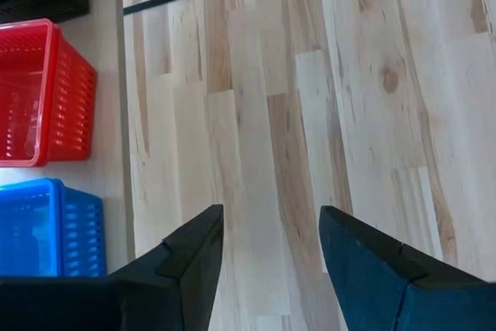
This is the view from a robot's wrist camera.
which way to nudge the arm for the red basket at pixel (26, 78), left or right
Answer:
Left.
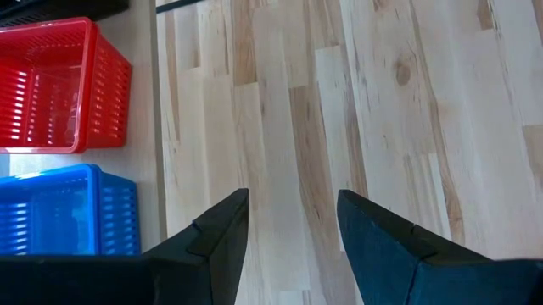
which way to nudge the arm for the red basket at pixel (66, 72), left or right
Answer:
Left.
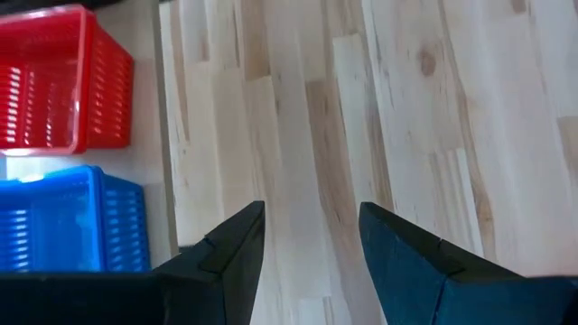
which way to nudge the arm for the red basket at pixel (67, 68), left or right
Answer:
Left.
